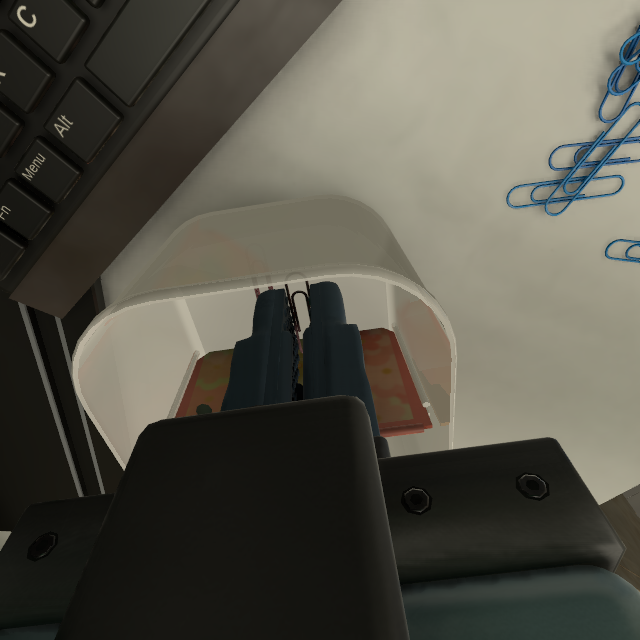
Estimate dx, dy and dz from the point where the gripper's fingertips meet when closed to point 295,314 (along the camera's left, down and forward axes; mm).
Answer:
(3, -1, -2)

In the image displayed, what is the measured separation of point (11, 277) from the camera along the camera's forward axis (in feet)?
0.529

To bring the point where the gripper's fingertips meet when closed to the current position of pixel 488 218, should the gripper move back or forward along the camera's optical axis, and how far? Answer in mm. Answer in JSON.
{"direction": "forward", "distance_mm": 19}

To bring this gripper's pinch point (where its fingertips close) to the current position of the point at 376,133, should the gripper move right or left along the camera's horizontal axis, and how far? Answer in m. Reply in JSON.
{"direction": "right", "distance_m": 0.027}

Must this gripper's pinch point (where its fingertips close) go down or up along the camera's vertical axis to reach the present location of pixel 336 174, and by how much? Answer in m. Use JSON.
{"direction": "up", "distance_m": 0.056}

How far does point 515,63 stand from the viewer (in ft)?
0.481

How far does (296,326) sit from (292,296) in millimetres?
13

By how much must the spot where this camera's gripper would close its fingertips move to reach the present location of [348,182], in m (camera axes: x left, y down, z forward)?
(-0.018, -0.054, 0.009)

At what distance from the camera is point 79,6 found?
0.383 feet

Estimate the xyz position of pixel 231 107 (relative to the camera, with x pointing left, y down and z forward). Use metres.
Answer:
(0.029, -0.069, 0.137)

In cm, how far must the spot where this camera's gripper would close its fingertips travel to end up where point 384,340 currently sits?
5.3

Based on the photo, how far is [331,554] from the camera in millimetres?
39

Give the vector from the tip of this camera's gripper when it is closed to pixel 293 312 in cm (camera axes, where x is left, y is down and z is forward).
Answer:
(0.4, -0.2, -0.2)

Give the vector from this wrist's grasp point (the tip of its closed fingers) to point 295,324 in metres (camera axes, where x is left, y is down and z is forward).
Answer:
(0.003, 0.003, 0.001)

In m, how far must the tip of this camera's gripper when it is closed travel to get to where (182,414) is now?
0.067

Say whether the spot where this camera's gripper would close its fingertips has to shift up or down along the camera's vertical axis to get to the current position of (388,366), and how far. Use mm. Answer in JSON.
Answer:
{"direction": "down", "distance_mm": 21}

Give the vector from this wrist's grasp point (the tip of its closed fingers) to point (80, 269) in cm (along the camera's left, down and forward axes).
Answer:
(8.9, -1.9, 0.7)

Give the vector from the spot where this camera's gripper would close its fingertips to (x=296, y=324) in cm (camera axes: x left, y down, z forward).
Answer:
(0.3, 0.3, 0.1)
